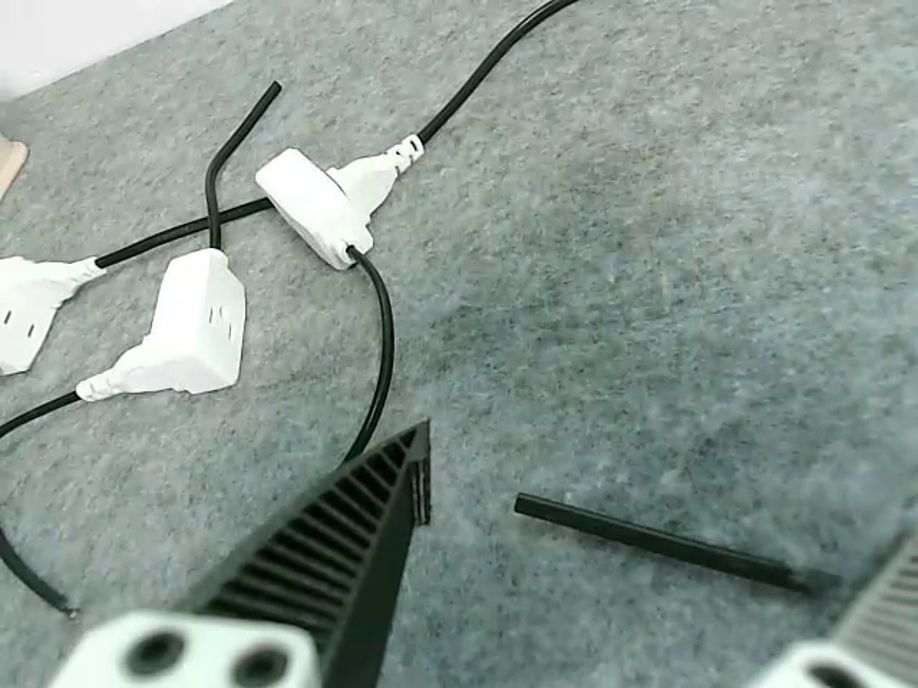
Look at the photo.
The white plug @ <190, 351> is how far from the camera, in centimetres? Close to 21.9cm.
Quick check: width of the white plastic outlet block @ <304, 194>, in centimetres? Just about 2.2cm.
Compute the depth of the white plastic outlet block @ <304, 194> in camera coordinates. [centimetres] About 23.6cm.
